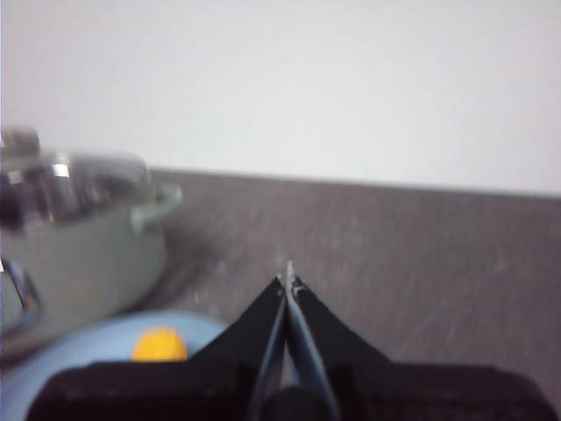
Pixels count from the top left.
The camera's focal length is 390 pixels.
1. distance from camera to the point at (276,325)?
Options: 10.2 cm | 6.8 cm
10.2 cm
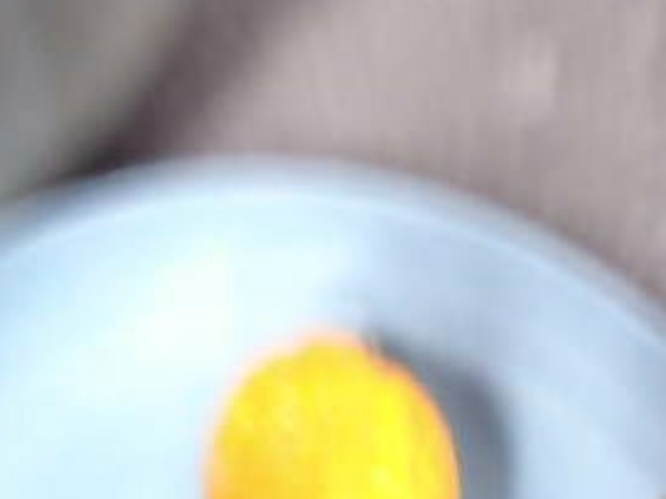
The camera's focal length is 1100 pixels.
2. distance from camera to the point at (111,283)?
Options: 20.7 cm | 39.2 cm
20.7 cm
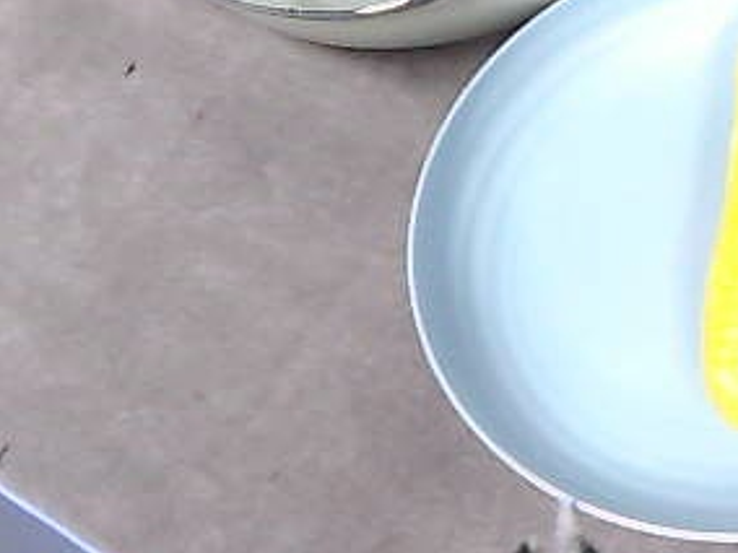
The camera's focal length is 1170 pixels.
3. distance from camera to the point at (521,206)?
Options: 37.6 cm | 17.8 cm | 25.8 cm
37.6 cm
